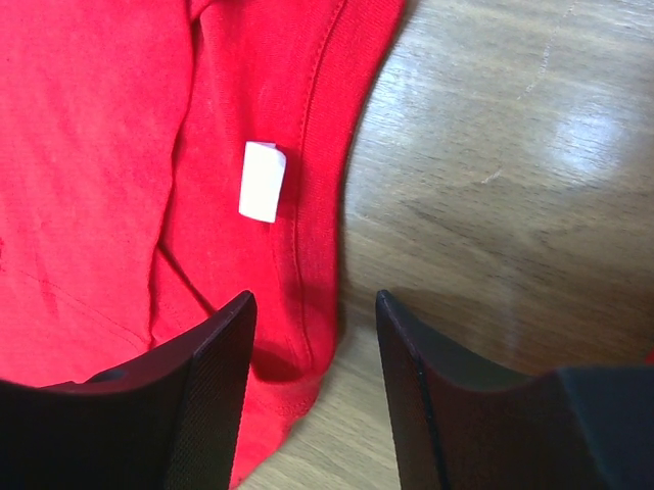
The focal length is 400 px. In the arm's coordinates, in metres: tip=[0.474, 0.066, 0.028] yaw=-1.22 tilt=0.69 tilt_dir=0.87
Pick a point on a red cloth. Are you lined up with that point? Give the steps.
Red cloth: at (135, 101)
Going straight down, the gripper lands at: (322, 291)
Error right in the image ≈ -0.081 m
Error up in the image ≈ 0.072 m
Image right, in the arm's axes = (cos(yaw), sin(yaw)) = (cos(-1.22), sin(-1.22)) = (0.344, -0.939)
Image up, in the arm's axes = (-sin(yaw), cos(yaw)) = (0.939, 0.344)
Move = error right × image right + error up × image up = -0.081 × (0.344, -0.939) + 0.072 × (0.939, 0.344) = (0.040, 0.101) m
Goal = tip + move = (0.474, 0.066) + (0.040, 0.101) = (0.514, 0.167) m
Length of the move = √(0.040² + 0.101²) = 0.109 m
Lined up (within 0.02 m)? 0.109 ≥ 0.02, so no
